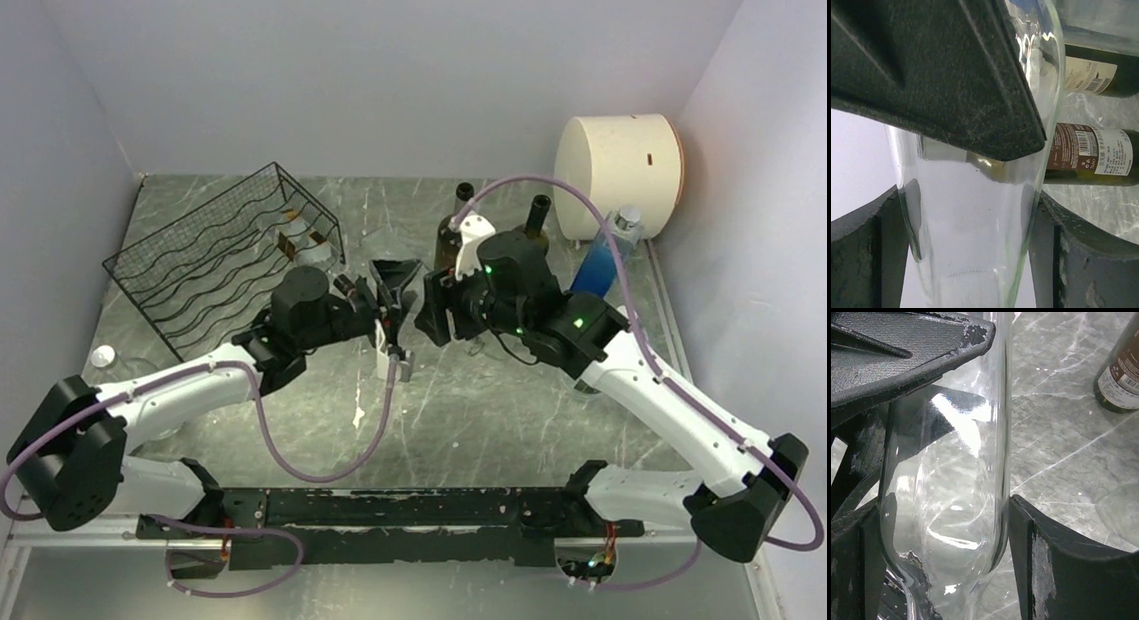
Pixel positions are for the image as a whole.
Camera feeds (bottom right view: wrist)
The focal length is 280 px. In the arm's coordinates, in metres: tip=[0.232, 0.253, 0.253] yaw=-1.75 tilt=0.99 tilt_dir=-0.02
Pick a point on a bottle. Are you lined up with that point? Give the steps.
Bottle: at (947, 491)
Going straight down, the gripper lands at: (951, 499)
Offset right in the image ≈ 0.004 m
Offset up in the image ≈ 0.004 m
Image right, in the arm's axes = (cos(yaw), sin(yaw)) = (cos(-1.75), sin(-1.75)) = (-0.178, -0.984)
Image up, in the arm's axes = (-sin(yaw), cos(yaw)) = (0.984, -0.178)
Move = offset right × image right + offset up × image up = 0.004 × (-0.178, -0.984) + 0.004 × (0.984, -0.178) = (0.003, -0.005) m
Goal = tip + move = (0.232, 0.253) + (0.003, -0.005) = (0.235, 0.248) m
Distance to move = √(0.003² + (-0.005)²) = 0.006 m
Lined up (within 0.02 m)? 0.006 < 0.02, so yes
